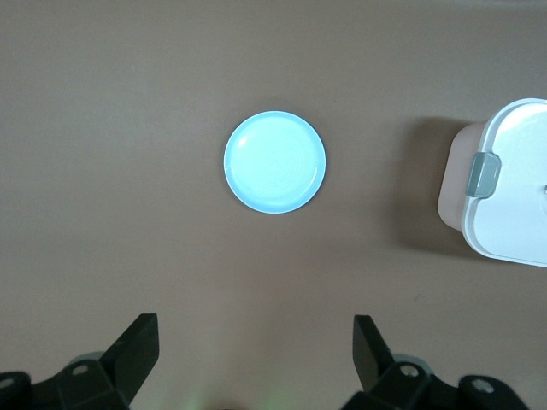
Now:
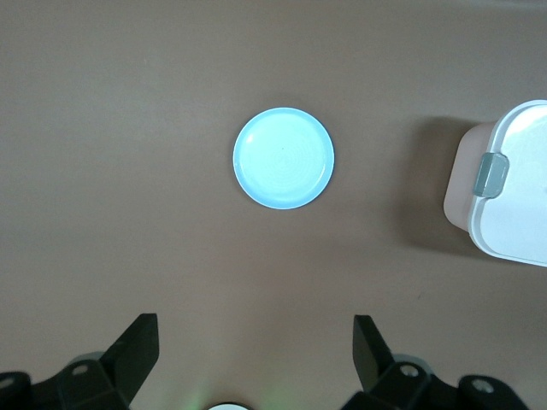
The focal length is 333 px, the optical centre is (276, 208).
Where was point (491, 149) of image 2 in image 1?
[483, 149]
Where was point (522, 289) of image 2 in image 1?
[519, 289]
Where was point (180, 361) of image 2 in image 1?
[175, 370]
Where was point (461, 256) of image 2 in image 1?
[457, 257]
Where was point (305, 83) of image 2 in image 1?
[295, 86]
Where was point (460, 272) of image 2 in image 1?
[456, 273]
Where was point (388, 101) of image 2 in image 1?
[379, 102]
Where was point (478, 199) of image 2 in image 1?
[471, 199]
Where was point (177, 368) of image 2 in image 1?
[172, 377]
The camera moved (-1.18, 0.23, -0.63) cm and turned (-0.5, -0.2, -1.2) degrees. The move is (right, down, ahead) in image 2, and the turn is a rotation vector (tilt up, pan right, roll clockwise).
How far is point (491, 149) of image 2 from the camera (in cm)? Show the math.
In image 1: (483, 149)
Lens distortion: small
Without the rotation = (483, 149) rotated by (0.5, 0.2, 1.2) degrees = (486, 150)
Parallax in x = 486 − 491 = -5 px, too small to triangulate
Estimated depth ≈ 48.1 cm
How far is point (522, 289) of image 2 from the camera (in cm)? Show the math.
In image 1: (519, 289)
Lens distortion: small
Without the rotation = (519, 289) rotated by (0.5, 0.2, 1.2) degrees = (519, 291)
Parallax in x = 519 − 522 = -3 px, too small to triangulate
Estimated depth ≈ 67.5 cm
